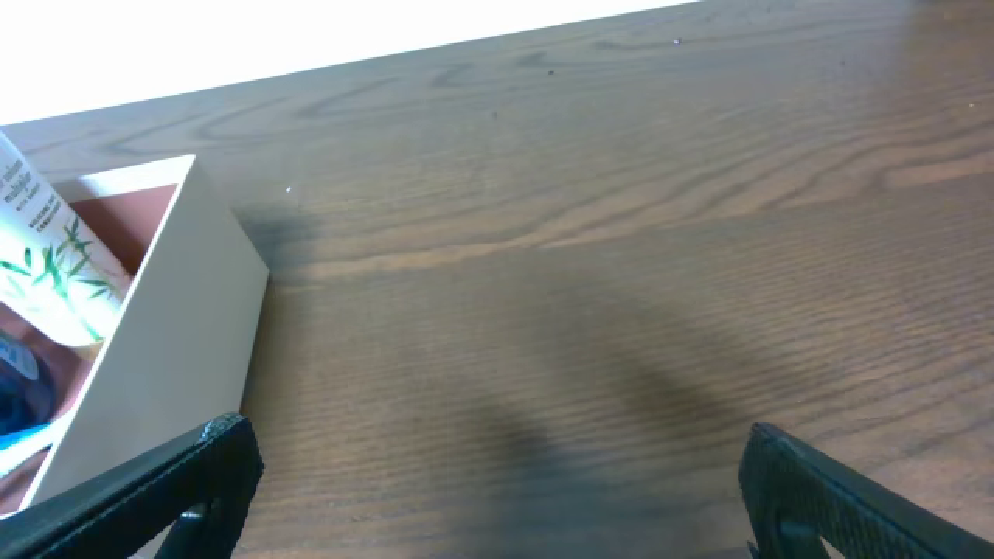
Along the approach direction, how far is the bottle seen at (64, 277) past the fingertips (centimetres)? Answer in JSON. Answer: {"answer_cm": 15.2}
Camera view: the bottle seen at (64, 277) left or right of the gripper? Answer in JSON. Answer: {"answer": "left"}
